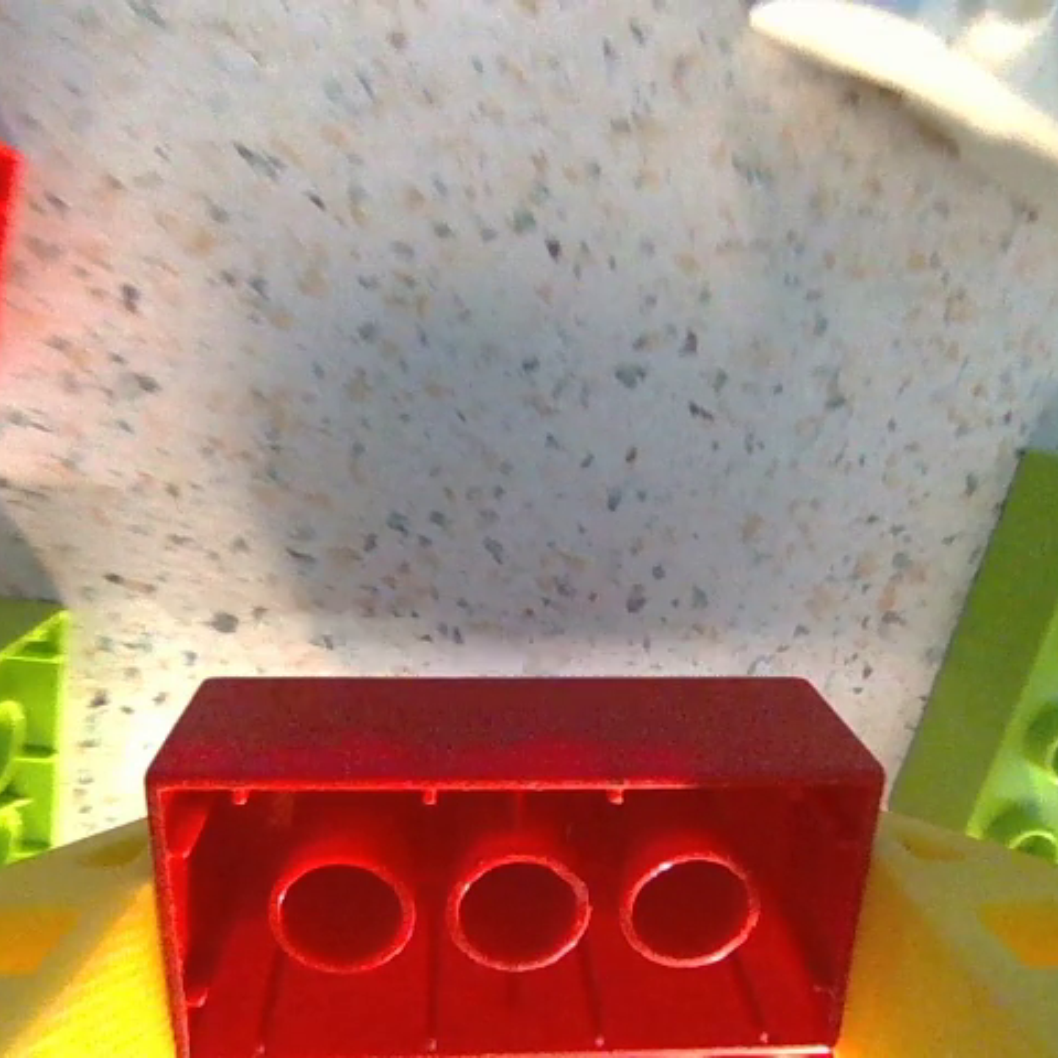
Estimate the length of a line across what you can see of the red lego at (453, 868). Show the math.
Actual size ≈ 6.2 cm
Edges: (157, 868), (867, 868)
Apparent size = 867 - 157 = 710 px
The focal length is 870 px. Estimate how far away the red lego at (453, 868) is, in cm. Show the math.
Distance = focal length * actual size / apparent size = 870 * 6.2 / 710 = 7.6 cm
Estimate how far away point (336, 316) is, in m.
0.122
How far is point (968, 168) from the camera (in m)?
0.124
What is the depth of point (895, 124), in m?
0.122
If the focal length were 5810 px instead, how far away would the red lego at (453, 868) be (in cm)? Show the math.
Distance = focal length * actual size / apparent size = 5810 * 6.2 / 710 = 50.7 cm
